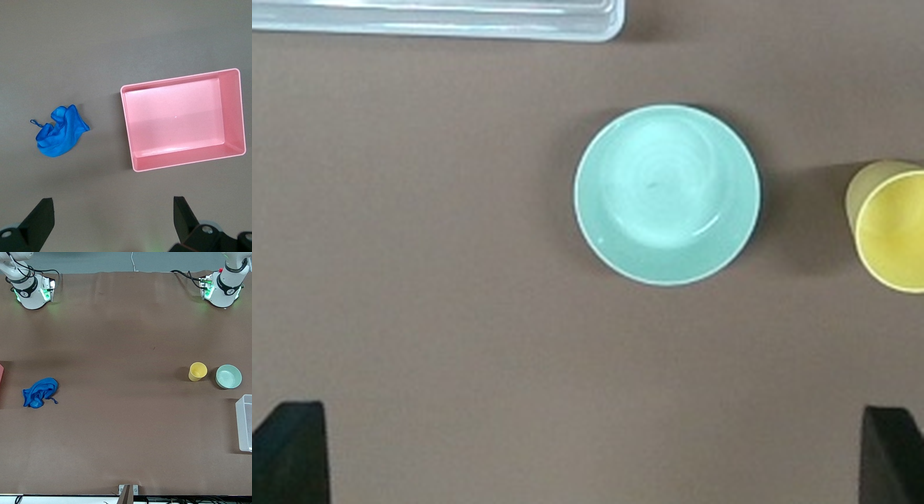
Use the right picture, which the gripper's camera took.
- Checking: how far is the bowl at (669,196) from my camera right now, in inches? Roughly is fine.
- The bowl at (669,196) sits about 25 inches away.
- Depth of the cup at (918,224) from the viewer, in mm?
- 606 millimeters or so.
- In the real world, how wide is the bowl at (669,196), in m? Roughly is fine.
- The bowl at (669,196): about 0.12 meters.
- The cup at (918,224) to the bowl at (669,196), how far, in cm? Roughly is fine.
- That's roughly 17 centimeters.
